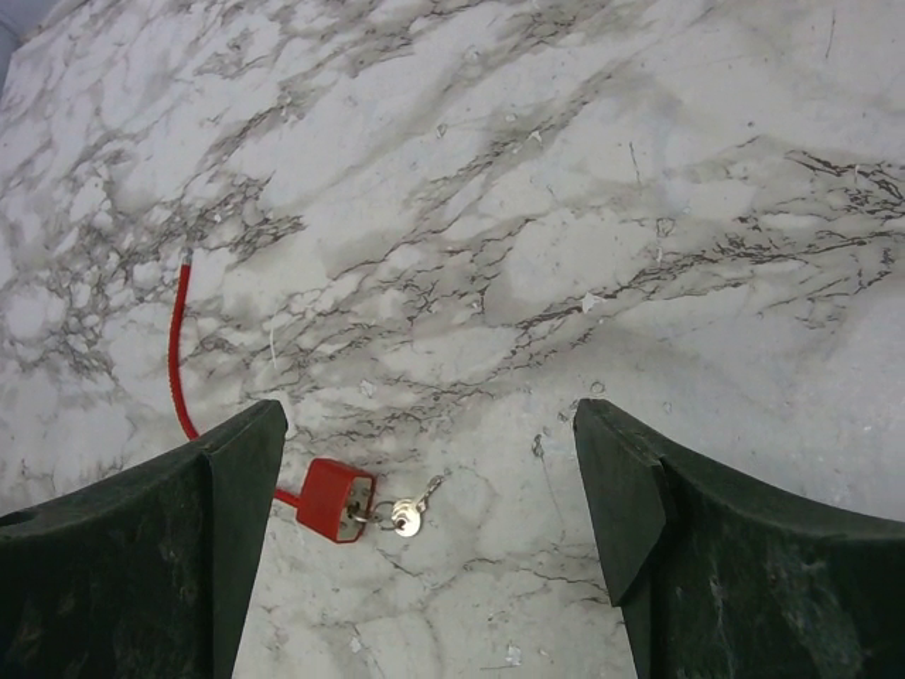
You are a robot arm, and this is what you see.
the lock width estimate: 3.6 centimeters.
